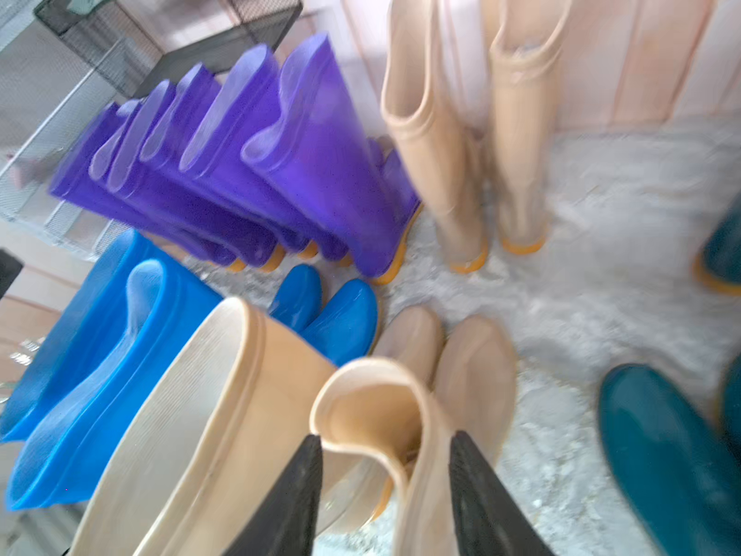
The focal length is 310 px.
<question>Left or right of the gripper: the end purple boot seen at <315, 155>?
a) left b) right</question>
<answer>a) left</answer>
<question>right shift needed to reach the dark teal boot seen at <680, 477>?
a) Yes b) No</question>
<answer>a) Yes</answer>
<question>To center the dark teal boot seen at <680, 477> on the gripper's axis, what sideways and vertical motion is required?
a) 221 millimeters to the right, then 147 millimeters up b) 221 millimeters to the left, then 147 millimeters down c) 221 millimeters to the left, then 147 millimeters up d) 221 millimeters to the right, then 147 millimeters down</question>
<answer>d) 221 millimeters to the right, then 147 millimeters down</answer>
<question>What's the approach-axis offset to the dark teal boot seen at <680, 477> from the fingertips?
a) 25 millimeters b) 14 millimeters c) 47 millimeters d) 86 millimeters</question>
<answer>d) 86 millimeters</answer>
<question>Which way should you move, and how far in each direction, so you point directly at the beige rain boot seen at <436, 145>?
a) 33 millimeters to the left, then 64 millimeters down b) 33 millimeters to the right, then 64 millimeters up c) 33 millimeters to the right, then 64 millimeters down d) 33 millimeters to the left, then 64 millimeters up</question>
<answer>b) 33 millimeters to the right, then 64 millimeters up</answer>
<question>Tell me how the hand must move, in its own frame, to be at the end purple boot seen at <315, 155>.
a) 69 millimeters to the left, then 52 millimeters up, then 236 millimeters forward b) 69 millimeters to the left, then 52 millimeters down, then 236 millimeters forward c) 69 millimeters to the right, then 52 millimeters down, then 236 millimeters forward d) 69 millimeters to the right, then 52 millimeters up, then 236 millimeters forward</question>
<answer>a) 69 millimeters to the left, then 52 millimeters up, then 236 millimeters forward</answer>
